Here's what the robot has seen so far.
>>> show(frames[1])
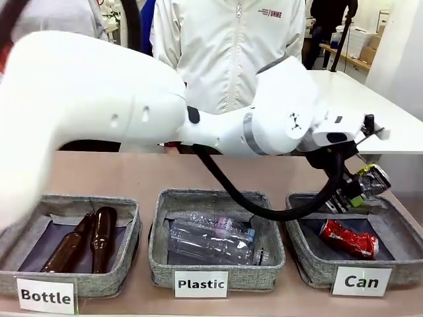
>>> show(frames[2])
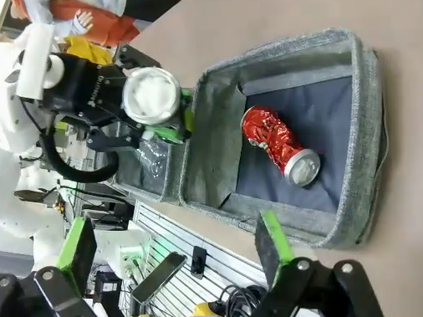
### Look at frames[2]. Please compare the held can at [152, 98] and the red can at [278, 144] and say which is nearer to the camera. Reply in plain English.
I'd say the held can.

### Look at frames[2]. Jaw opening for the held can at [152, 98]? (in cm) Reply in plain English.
That'd be about 5.6 cm.

